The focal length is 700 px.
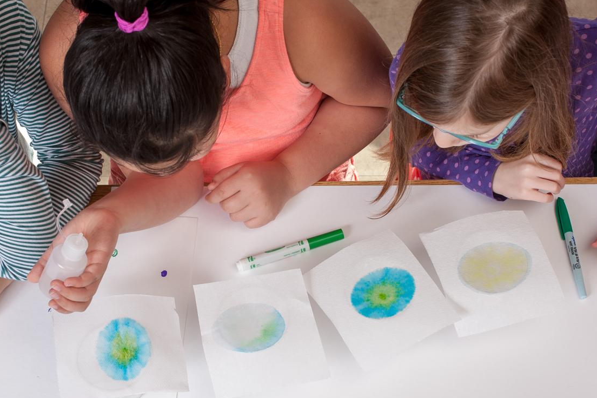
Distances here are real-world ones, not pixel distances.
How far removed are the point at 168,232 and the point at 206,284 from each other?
11 cm

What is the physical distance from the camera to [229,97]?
3.06 feet

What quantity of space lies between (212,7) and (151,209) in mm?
288

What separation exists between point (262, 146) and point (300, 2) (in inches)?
9.2

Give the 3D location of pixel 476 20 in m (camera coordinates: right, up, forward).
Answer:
(0.20, 0.20, 0.82)

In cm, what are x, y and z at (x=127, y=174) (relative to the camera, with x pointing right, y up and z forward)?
(-26, 4, 106)

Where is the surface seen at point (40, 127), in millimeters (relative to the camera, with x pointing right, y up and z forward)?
(-390, 107, 1055)

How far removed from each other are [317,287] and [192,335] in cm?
17

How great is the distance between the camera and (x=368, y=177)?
1.80 meters

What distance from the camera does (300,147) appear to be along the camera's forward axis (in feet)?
3.44

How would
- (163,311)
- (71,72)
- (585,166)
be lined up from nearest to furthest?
(71,72) → (163,311) → (585,166)

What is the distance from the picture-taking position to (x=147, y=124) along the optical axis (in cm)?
73

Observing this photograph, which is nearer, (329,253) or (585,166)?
(329,253)

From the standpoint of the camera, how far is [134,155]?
76cm

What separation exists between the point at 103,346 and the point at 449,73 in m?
0.53

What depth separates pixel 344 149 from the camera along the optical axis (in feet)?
3.54

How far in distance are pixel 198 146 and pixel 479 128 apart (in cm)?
35

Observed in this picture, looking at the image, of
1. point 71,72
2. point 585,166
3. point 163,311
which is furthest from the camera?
point 585,166

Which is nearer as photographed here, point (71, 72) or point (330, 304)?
point (71, 72)

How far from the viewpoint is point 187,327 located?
0.88 meters

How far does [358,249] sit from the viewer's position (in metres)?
0.93

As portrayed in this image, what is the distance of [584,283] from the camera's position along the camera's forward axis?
90cm

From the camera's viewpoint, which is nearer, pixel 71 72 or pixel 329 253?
pixel 71 72
